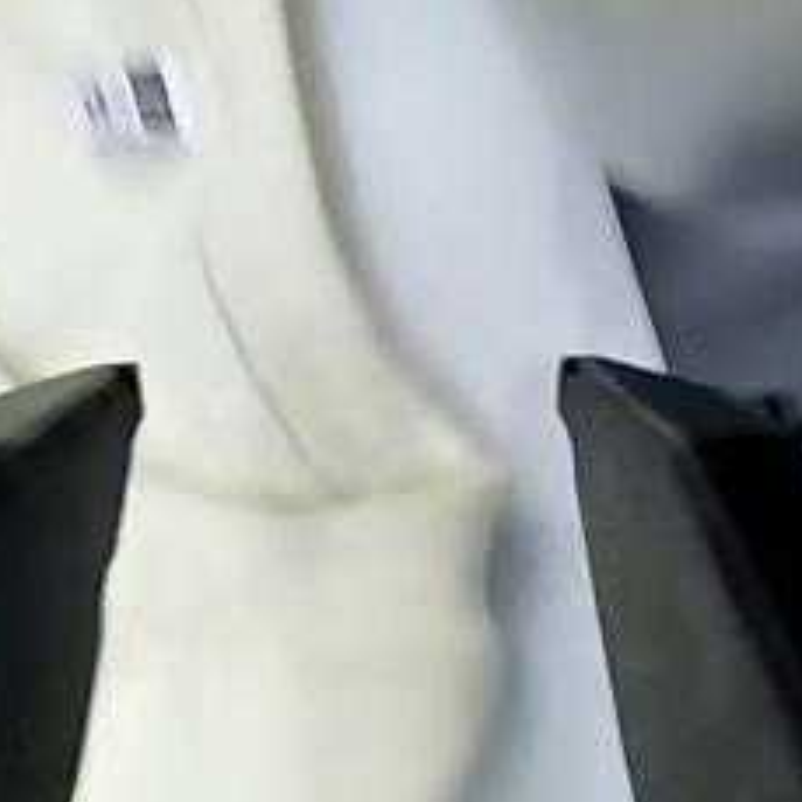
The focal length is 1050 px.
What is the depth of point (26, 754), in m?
0.072
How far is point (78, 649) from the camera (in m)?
0.083
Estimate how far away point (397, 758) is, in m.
0.130
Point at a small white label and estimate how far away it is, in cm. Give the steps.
Position in the image: (134, 106)
Edges: (86, 113), (187, 104)
Apparent size = √((187 − 86)² + (113 − 104)²) = 101 px
Actual size ≈ 1.6 cm
Depth = focal length × actual size ÷ apparent size = 1050 × 1.6 ÷ 101 = 16.6 cm
